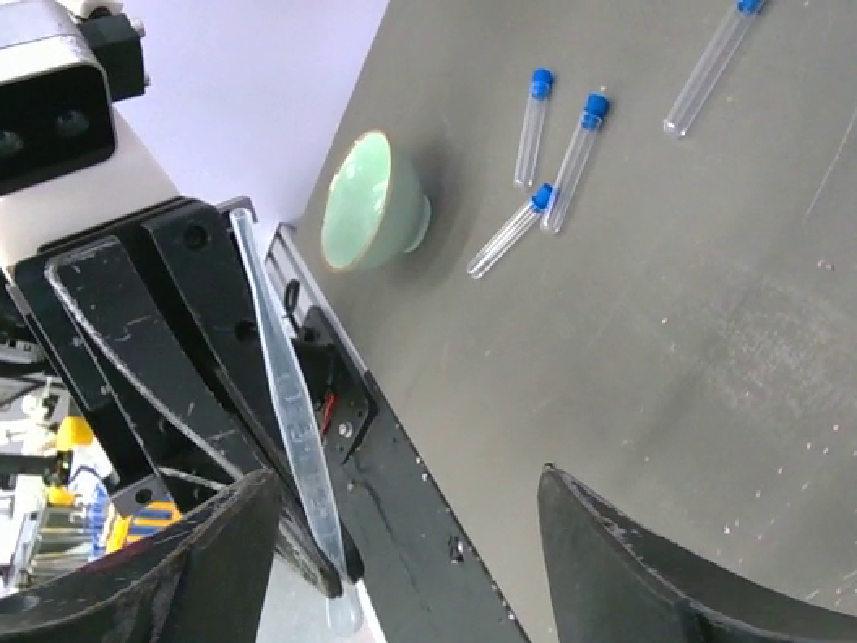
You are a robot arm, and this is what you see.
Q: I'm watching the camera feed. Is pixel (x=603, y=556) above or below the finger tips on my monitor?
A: below
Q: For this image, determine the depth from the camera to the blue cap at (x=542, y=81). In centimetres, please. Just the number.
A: 43.5
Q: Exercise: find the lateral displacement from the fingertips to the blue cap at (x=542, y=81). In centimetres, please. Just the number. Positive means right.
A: +8.6
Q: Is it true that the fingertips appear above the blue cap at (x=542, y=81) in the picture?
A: no
